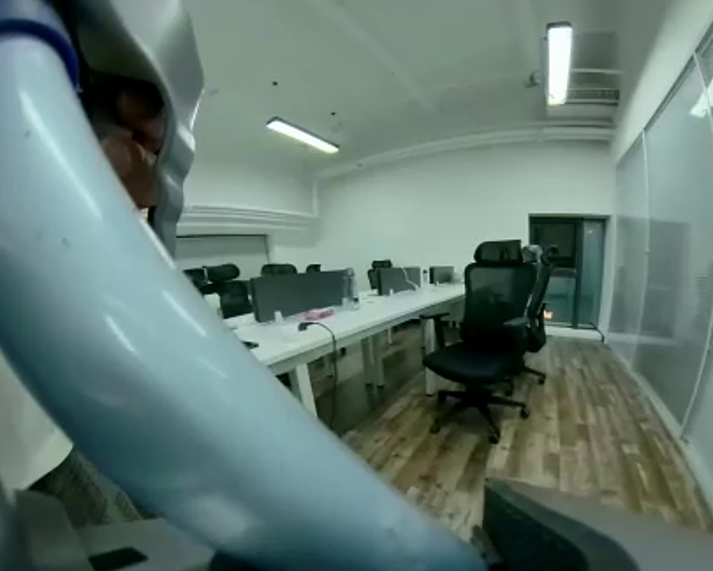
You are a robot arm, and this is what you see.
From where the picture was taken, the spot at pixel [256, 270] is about 5.28 m away.
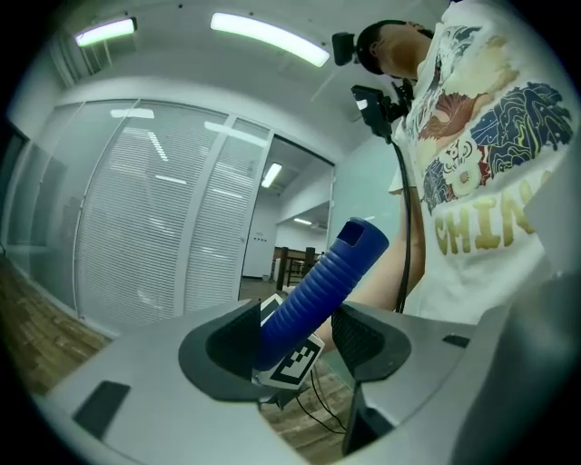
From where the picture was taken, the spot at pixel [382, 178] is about 1.08 m away.
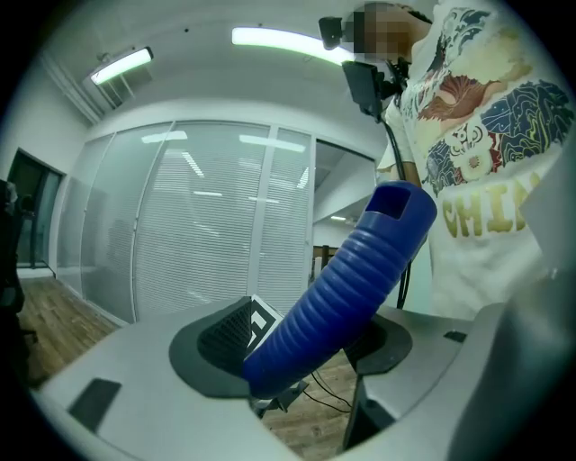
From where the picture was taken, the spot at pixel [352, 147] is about 1.57 m away.
